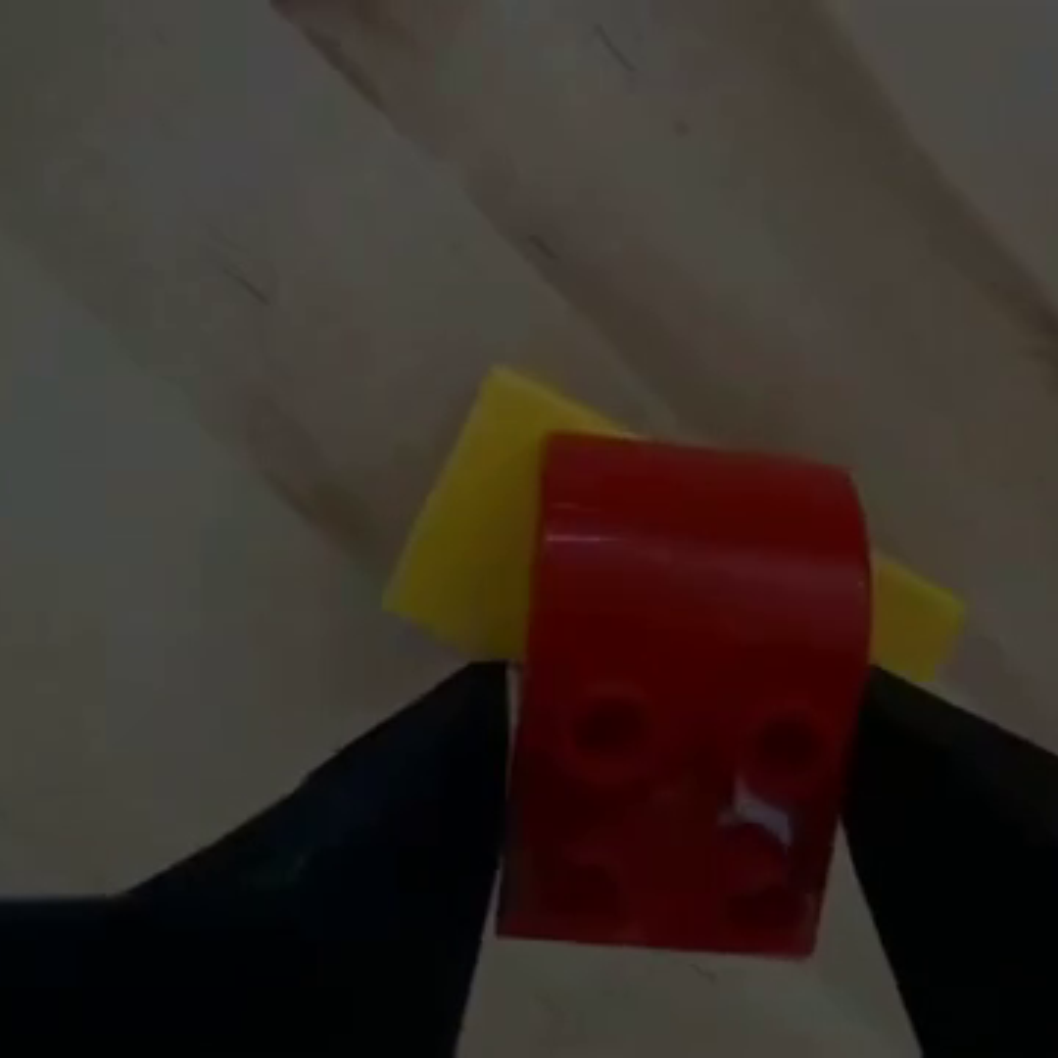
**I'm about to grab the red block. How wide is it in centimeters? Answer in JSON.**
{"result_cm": 3}

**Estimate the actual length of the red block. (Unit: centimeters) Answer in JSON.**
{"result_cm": 5}

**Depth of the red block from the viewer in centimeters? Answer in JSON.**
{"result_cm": 9}

